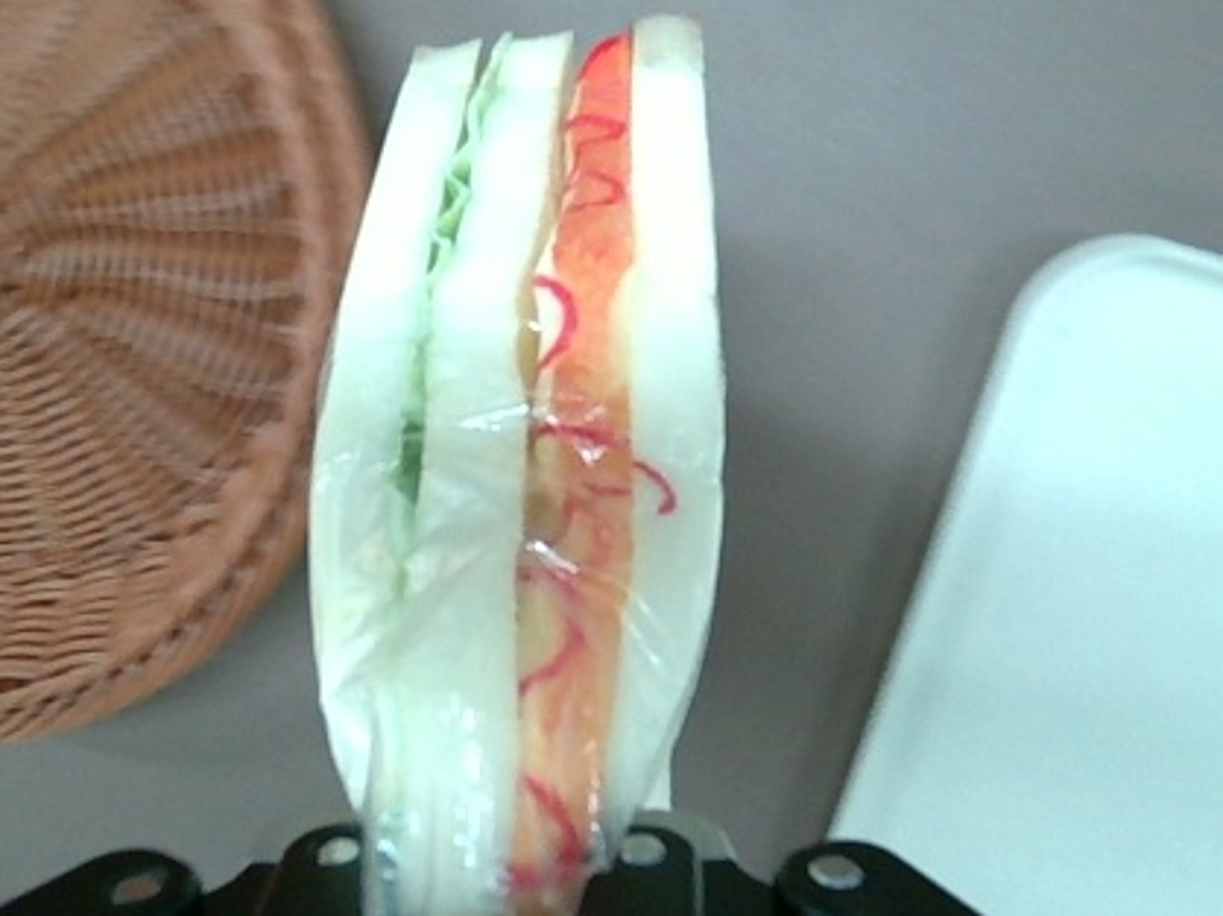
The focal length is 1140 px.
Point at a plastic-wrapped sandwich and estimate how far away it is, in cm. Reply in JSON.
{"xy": [516, 466], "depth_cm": 11.9}
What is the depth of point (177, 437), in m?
0.357
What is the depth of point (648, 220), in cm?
13.5
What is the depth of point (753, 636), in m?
0.361
